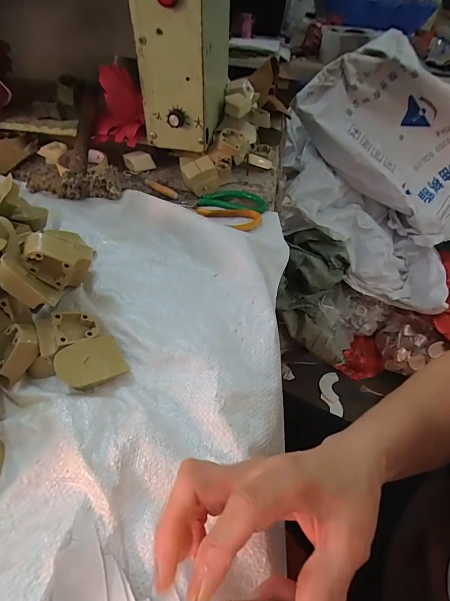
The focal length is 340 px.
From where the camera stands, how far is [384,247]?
1.03 meters

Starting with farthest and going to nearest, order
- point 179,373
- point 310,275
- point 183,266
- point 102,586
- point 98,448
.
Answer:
point 310,275 → point 183,266 → point 179,373 → point 98,448 → point 102,586

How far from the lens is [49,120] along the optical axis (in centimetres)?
62.8

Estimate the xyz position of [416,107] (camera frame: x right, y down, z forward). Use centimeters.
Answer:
(58.6, -59.0, 104.9)

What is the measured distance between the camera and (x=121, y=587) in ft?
0.68

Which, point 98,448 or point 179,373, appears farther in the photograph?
point 179,373

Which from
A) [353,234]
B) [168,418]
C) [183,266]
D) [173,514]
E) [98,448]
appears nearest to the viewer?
[173,514]

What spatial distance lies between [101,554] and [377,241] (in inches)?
40.70

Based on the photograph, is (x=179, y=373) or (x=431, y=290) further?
(x=431, y=290)

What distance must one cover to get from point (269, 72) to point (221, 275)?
26.11 inches

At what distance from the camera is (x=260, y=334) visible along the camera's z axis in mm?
355

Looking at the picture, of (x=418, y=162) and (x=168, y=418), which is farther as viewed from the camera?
(x=418, y=162)

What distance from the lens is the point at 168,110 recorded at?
1.788 ft

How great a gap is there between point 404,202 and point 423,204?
0.10 meters

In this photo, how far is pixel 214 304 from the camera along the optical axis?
384mm

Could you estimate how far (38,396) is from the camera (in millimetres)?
286

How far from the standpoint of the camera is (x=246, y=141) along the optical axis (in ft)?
2.01

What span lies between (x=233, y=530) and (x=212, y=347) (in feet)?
0.62

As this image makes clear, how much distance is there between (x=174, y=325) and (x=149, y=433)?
0.12 meters

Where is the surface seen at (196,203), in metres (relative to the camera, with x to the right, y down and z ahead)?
(-0.044, -0.148, 0.522)

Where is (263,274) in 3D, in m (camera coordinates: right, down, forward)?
(0.045, -0.030, 0.402)

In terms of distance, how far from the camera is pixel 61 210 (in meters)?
0.49

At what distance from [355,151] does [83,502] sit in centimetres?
105.4
